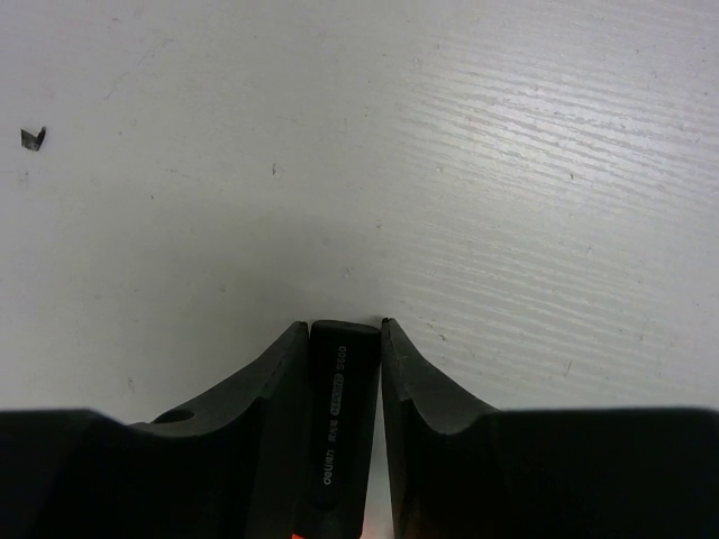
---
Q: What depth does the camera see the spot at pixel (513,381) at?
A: It's roughly 0.152 m from the lens.
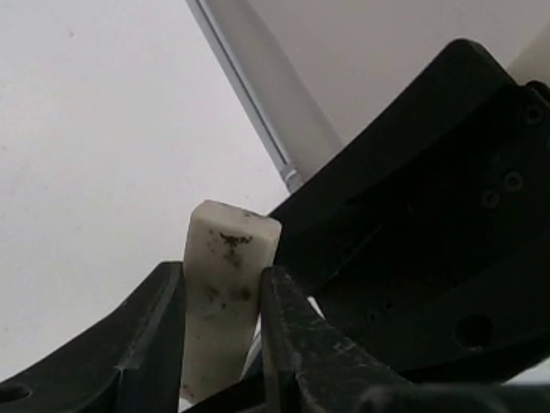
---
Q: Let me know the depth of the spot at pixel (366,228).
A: Somewhere near 0.184 m.
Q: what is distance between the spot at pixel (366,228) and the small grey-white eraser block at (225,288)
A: Approximately 0.055 m.
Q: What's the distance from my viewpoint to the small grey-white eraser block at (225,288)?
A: The small grey-white eraser block at (225,288) sits about 0.149 m away.
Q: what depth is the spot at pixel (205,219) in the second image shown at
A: I'd estimate 0.144 m.
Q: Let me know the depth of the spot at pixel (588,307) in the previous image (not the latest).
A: Estimated at 0.147 m.
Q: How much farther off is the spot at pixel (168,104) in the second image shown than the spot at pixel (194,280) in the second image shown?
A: Around 0.413 m deeper.
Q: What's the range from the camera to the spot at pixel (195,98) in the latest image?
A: That's 0.601 m.
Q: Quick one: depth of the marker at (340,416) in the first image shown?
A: Around 0.143 m.
